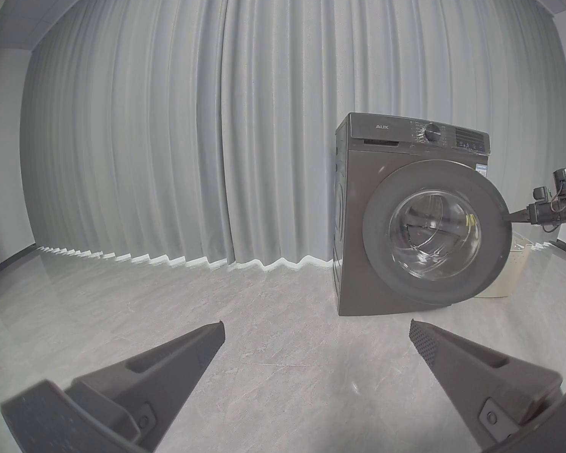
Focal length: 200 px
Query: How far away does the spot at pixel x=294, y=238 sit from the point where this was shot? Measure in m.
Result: 1.262 meters
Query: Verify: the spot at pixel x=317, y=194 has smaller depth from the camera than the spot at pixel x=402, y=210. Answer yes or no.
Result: No
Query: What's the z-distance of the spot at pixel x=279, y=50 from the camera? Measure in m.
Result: 0.896 meters
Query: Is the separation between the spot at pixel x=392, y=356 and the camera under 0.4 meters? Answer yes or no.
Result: No
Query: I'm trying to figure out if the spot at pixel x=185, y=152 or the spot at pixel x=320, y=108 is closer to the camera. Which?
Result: The spot at pixel x=320, y=108
